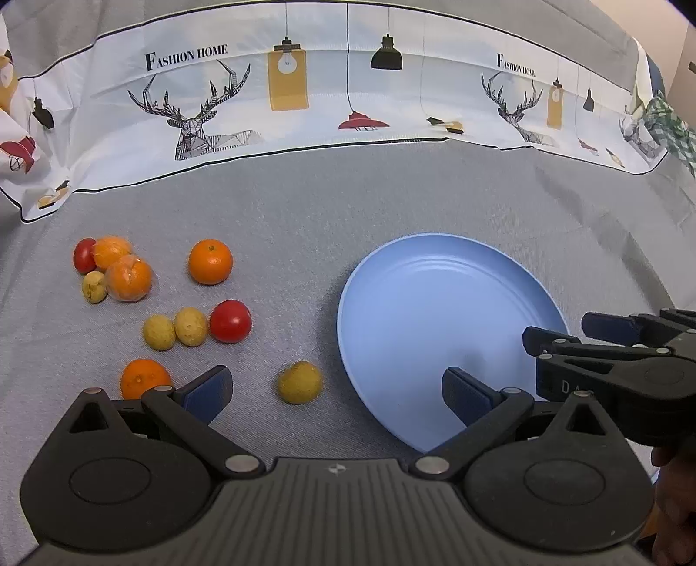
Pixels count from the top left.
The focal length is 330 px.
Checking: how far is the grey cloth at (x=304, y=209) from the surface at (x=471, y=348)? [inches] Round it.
8 inches
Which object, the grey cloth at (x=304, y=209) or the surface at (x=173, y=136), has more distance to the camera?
the surface at (x=173, y=136)
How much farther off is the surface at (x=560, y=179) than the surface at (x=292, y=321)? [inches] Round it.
6 inches
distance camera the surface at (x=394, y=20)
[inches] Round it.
15 inches
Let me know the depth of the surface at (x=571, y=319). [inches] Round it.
11 inches
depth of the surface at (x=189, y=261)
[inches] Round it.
10 inches
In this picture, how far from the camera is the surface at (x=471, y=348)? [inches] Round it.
10 inches
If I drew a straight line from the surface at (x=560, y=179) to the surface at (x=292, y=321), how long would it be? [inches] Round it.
19 inches
